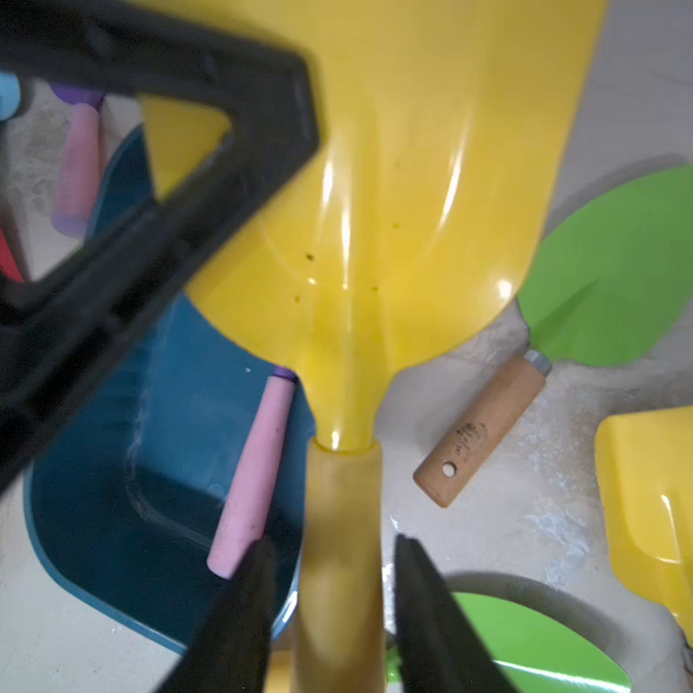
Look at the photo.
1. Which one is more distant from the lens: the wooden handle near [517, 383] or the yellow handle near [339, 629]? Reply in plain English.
Farther: the wooden handle
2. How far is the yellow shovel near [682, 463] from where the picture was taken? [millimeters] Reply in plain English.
Around 182 mm.
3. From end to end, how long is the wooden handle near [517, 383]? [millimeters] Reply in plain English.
It measures roughly 82 mm.
